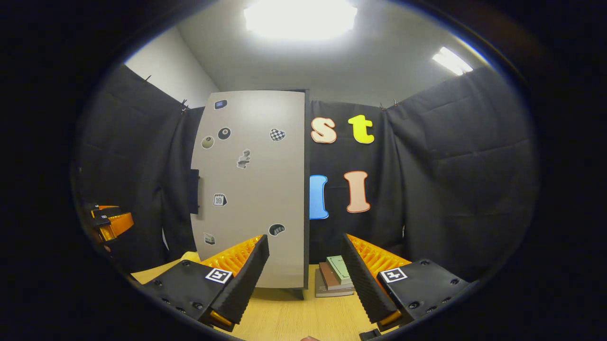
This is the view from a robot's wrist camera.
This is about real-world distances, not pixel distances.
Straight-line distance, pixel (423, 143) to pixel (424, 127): 121 millimetres.
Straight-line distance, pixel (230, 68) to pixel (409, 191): 2466 millimetres.
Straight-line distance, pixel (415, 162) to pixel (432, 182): 183 millimetres.
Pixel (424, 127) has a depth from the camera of 653 millimetres.
